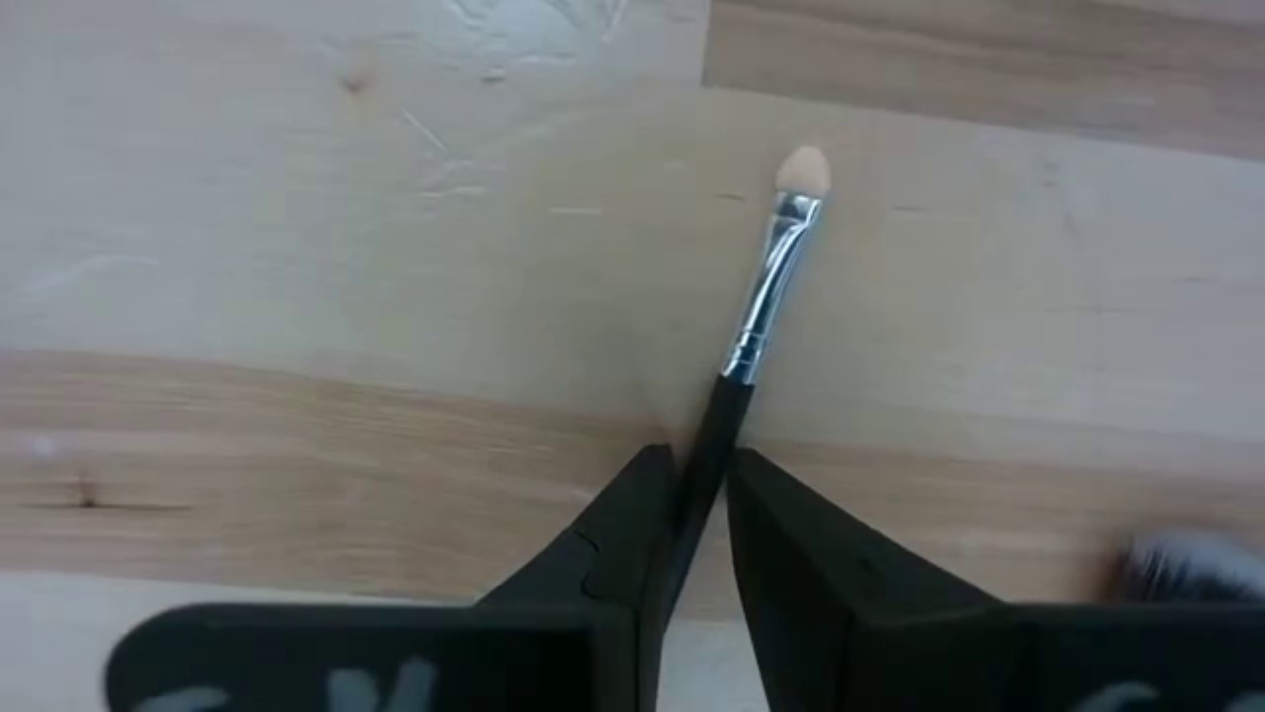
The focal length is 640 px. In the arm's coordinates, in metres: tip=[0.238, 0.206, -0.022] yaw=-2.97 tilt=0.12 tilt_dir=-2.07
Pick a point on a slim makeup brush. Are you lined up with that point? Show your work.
Slim makeup brush: at (801, 180)
Spot straight below the gripper: (696, 468)
Offset right in the picture ≈ 0.013 m
Offset up in the picture ≈ 0.047 m
Picture right, in the arm's axes = (cos(yaw), sin(yaw)) = (cos(-2.97), sin(-2.97)) = (-0.985, -0.171)
Picture up, in the arm's axes = (-sin(yaw), cos(yaw)) = (0.171, -0.985)
Move = offset right * picture right + offset up * picture up = 0.013 * (-0.985, -0.171) + 0.047 * (0.171, -0.985) = (-0.005, -0.049) m
New position = tip + move = (0.238, 0.206) + (-0.005, -0.049) = (0.233, 0.157) m
Distance to move = sqrt((-0.005)^2 + (-0.049)^2) = 0.049 m
Lined up (within 0.02 m)? 0.049 >= 0.02, so no
